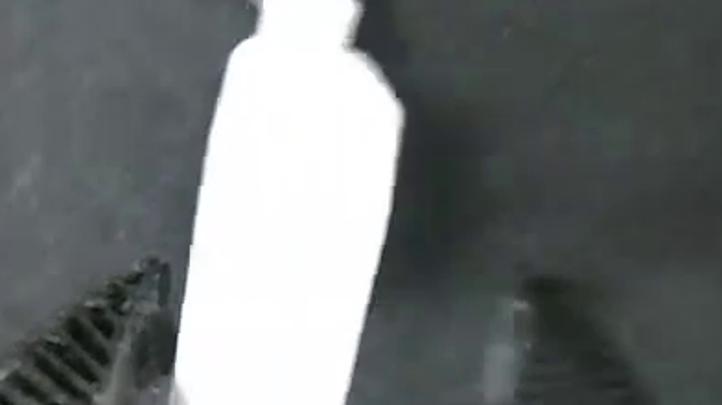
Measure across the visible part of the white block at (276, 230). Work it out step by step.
Real size ≈ 2.2 cm
Edges: (196, 217), (381, 248)
Size in pixels = sqrt((381 - 196)^2 + (248 - 217)^2) = 188 px
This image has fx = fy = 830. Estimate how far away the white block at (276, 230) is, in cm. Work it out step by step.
Distance from the camera = focal length * real size / size in pixels = 830 * 2.2 / 188 = 9.7 cm
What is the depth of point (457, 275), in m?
0.124
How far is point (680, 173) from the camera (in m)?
0.116
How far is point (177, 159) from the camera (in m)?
0.121
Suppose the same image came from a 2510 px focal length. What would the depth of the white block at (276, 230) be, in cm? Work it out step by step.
Distance from the camera = focal length * real size / size in pixels = 2510 * 2.2 / 188 = 29.4 cm
